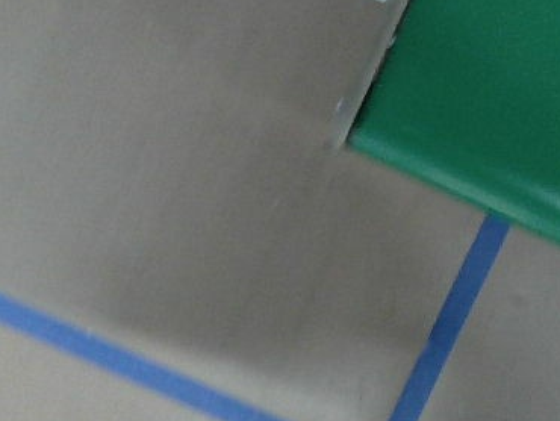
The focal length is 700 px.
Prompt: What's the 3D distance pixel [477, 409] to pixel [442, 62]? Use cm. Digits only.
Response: 13.6

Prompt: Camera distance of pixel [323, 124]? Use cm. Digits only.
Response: 25.4

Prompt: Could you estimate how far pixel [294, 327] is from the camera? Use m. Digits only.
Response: 0.254

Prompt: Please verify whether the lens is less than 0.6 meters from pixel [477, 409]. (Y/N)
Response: Y

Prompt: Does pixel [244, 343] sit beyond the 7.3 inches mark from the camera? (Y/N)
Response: Y

